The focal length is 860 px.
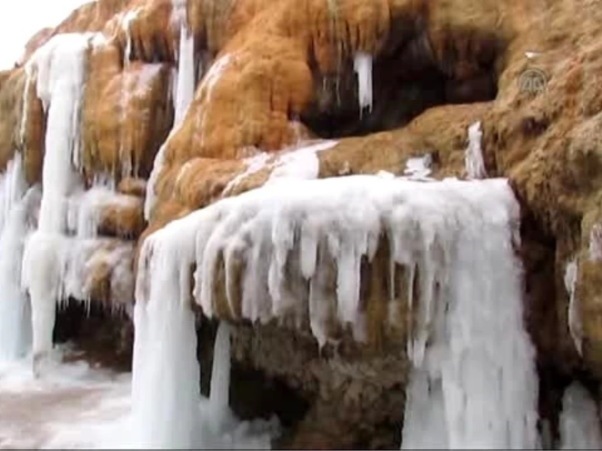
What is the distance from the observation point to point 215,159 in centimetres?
966

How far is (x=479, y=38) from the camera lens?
10452 millimetres

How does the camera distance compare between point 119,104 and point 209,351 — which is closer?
point 209,351

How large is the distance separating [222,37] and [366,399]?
258 inches

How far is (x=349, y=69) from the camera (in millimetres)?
10694

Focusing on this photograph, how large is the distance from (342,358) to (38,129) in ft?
29.9

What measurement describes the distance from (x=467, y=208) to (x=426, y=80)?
4.94 m

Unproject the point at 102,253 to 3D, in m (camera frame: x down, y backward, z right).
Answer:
(0.37, -11.26, -2.64)

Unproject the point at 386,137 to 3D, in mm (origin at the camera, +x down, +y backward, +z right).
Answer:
(-960, -9372, 933)

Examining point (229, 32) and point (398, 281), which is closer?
point (398, 281)

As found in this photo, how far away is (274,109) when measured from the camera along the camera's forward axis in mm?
10192

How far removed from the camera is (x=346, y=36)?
10615 millimetres

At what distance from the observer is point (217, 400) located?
7879mm

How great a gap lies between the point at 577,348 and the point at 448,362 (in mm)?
928

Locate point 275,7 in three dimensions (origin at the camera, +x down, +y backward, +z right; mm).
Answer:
(-2880, -11285, -340)

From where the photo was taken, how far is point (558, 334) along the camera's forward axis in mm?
6659

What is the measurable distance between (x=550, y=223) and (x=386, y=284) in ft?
4.70

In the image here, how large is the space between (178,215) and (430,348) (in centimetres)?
351

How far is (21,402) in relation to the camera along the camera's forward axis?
975cm

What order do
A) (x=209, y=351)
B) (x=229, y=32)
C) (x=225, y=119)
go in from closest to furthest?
(x=209, y=351), (x=225, y=119), (x=229, y=32)

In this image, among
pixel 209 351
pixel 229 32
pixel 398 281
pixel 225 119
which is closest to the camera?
pixel 398 281

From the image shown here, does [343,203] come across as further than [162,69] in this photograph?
No

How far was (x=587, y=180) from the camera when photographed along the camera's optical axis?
21.2 feet
